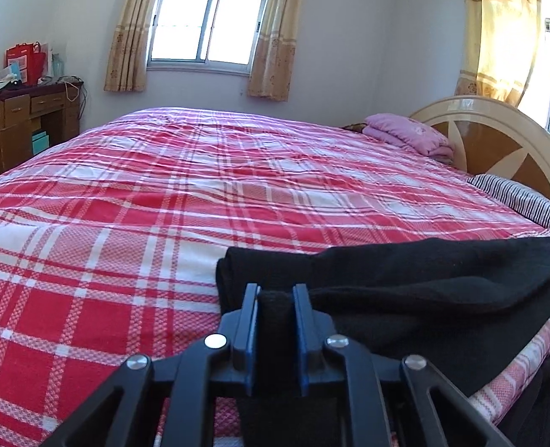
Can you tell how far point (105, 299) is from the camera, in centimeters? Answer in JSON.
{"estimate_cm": 12.1}
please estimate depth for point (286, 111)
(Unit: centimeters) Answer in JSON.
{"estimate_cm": 227.0}
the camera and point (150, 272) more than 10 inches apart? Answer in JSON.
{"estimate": false}
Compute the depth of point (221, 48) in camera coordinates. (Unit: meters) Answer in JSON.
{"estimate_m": 1.942}
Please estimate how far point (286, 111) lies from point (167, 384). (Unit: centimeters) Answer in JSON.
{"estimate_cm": 247.5}
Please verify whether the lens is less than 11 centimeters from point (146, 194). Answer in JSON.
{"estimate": false}
